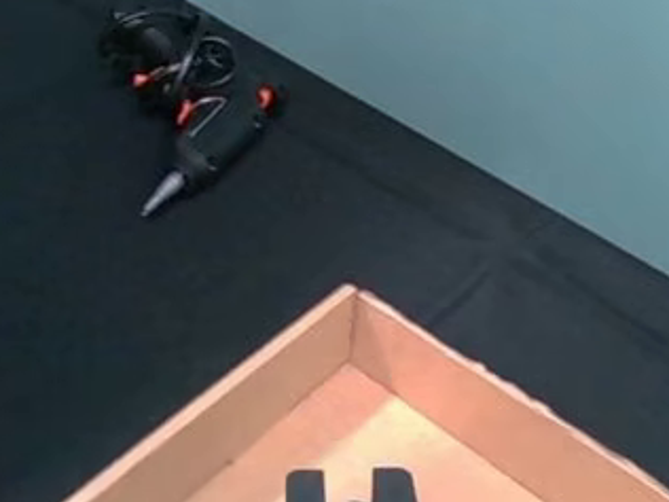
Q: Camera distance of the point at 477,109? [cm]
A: approximately 79.0 centimeters
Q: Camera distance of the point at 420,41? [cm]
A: approximately 80.0 centimeters
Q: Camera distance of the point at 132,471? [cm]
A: approximately 25.6 centimeters
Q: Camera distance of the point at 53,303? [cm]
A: approximately 35.3 centimeters
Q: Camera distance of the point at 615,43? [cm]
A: approximately 65.5 centimeters
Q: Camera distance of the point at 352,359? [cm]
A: approximately 33.8 centimeters
